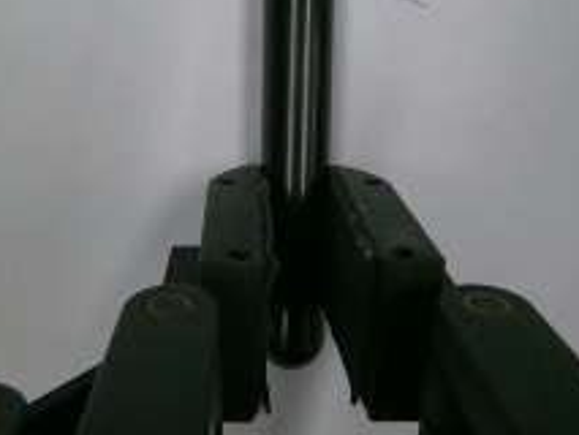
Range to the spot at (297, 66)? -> ~9.2 centimetres.
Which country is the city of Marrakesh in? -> Marrakesh is in Morocco.
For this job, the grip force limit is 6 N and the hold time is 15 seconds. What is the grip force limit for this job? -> The grip force limit is 6 N.
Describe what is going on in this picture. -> A black gripper has its jaws on either side of a shiny, dark rod with a rounded end. Behind it is a plain, pale surface with soft shadows and a faint mark near the top.
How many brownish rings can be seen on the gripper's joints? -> Two
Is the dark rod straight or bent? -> Straight
